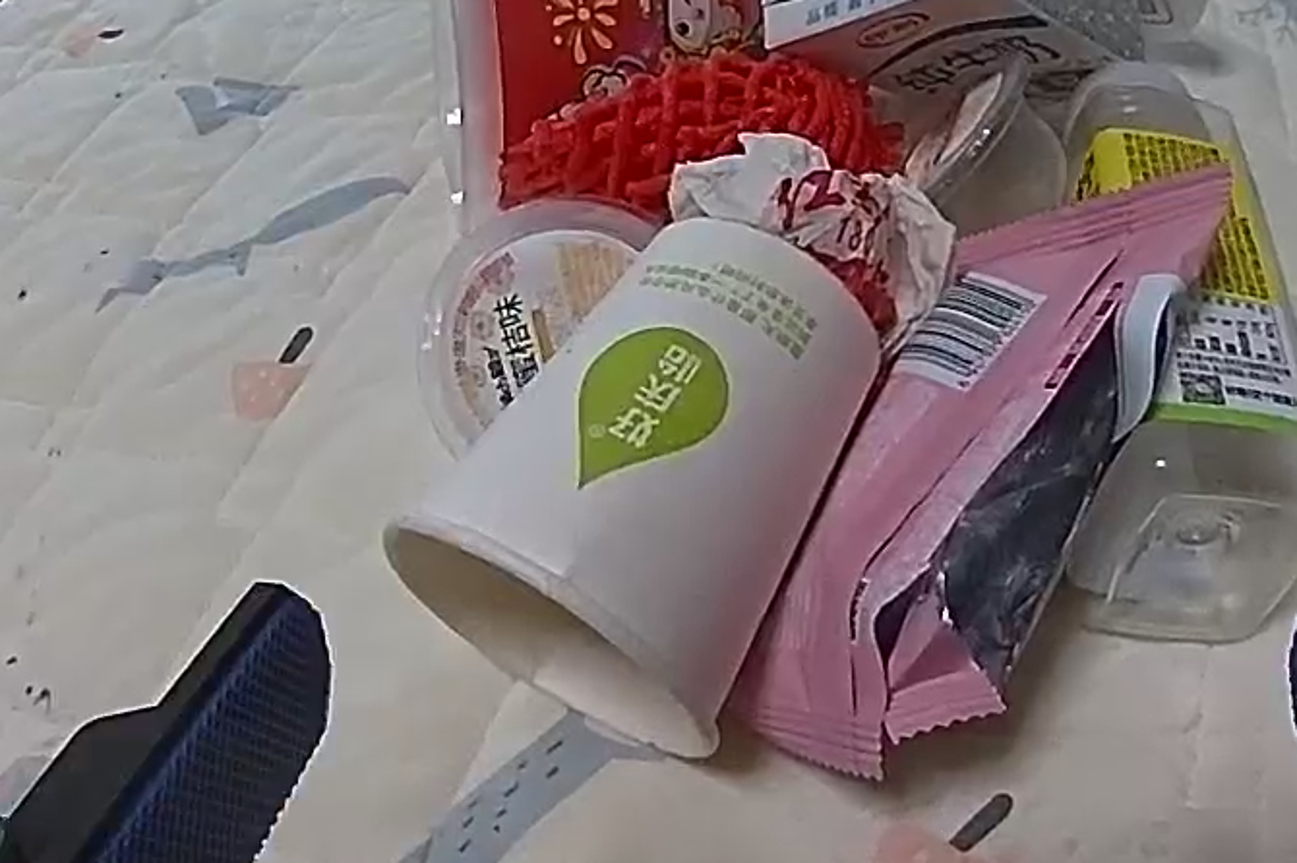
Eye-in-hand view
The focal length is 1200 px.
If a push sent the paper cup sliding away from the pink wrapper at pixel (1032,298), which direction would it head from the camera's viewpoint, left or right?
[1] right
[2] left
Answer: [2]
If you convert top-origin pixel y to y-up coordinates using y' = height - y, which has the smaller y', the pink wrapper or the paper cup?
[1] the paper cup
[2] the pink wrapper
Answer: [1]
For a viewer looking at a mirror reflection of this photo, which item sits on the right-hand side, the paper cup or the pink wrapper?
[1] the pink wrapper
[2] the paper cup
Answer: [2]
